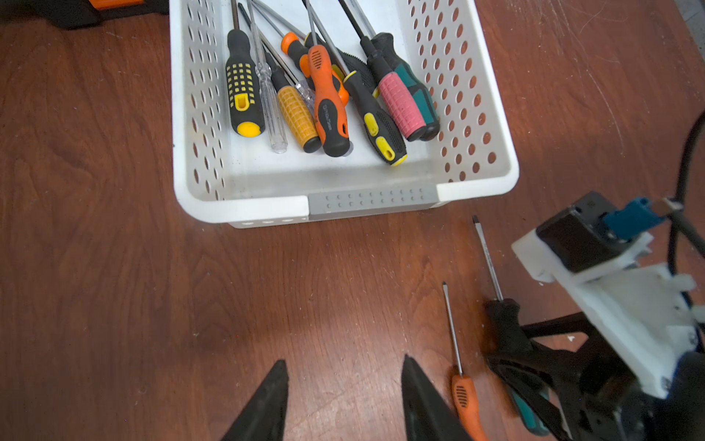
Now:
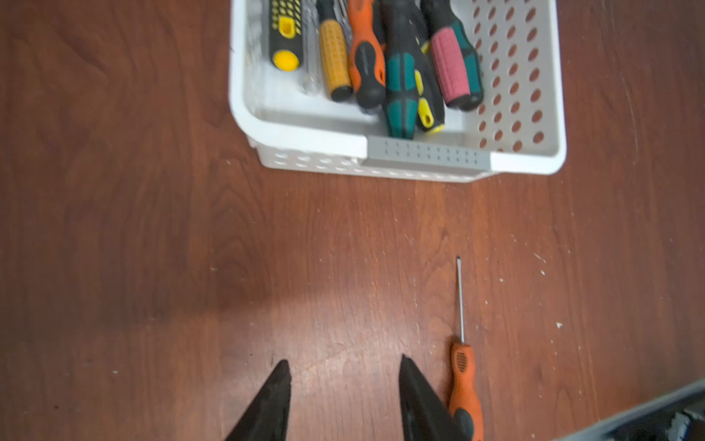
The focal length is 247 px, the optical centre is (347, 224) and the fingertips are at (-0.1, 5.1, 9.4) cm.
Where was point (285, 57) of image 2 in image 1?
[247, 127]
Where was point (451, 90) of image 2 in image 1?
[406, 126]
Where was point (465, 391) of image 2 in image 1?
[470, 429]
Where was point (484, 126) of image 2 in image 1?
[445, 151]
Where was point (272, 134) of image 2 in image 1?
[221, 211]
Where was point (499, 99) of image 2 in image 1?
[453, 125]
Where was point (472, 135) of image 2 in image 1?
[437, 161]
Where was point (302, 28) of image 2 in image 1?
[259, 99]
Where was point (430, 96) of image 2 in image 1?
[388, 134]
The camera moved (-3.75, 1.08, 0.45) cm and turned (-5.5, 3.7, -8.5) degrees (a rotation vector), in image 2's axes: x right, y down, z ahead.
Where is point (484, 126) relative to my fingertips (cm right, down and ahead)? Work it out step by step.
Match in image 1: (445, 151)
Lens distortion: small
With the camera's turn undone = (445, 151) rotated by (5.5, -3.7, 8.5) degrees = (441, 141)
Disparity in x = 441 - 484 = -43 px
Pixels from centre = 441 - 347 = 94 px
Depth = (focal length × move right - pixels from centre × move ahead) / disparity = (247 × (-3.75) - 94 × 0.45) / (-43) = (-926.25 - 42.3) / (-43) = -968.55 / (-43) = 22.5 cm
Right of the camera ≈ 12.5 cm
Down from the camera ≈ -8.4 cm
From the fingertips = (right, down, depth) - fingertips = (12.5, -8.4, 22.5) - (-0.1, 5.1, 9.4) = (12.6, -13.5, 13.1) cm
If I closed now, would that point be between the fingertips? no
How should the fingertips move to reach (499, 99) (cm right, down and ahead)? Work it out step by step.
Match in image 1: (453, 125)
Lens distortion: small
With the camera's turn undone = (453, 125) rotated by (5.5, -3.7, 8.5) degrees = (454, 116)
Disparity in x = 454 - 499 = -45 px
Pixels from centre = 454 - 347 = 107 px
Depth = (focal length × move right - pixels from centre × move ahead) / disparity = (247 × (-3.75) - 107 × 0.45) / (-45) = (-926.25 - 48.15) / (-45) = -974.4 / (-45) = 21.7 cm
Right of the camera ≈ 13.4 cm
Down from the camera ≈ -10.3 cm
From the fingertips = (right, down, depth) - fingertips = (13.4, -10.3, 21.7) - (-0.1, 5.1, 9.4) = (13.5, -15.4, 12.3) cm
If I closed now, would that point be between the fingertips? no
